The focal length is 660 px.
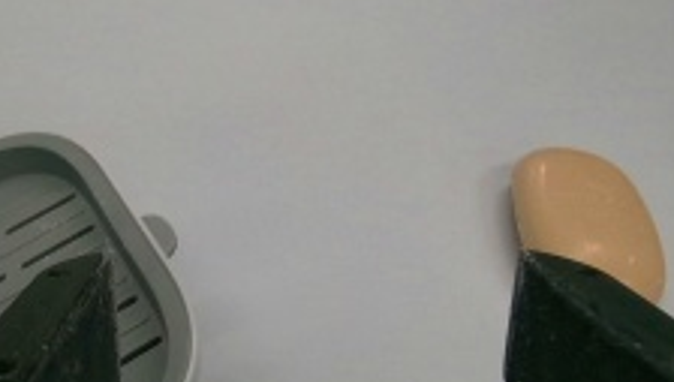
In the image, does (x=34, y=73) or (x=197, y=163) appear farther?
(x=34, y=73)

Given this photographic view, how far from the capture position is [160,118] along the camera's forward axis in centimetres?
31.8

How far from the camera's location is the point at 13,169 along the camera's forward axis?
8.51 inches

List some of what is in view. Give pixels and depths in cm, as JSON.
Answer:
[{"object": "soap", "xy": [585, 218], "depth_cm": 28.1}]

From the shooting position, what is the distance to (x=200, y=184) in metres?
0.288

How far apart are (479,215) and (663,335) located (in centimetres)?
23.0

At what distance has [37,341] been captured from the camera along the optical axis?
7.0 centimetres

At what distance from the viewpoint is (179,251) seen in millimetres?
258

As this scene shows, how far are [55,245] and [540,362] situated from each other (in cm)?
15.9

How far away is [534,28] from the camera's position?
0.451 meters

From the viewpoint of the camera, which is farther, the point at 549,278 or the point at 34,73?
the point at 34,73

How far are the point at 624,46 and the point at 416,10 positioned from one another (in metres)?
0.133

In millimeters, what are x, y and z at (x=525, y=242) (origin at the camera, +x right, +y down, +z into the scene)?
(76, 22, 281)

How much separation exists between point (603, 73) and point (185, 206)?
275mm

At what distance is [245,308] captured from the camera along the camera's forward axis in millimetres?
243

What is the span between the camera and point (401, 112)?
0.357 m

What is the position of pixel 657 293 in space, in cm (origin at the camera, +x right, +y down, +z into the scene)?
(12.2, 4.0, 26.6)

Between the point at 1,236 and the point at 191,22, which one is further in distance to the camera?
the point at 191,22
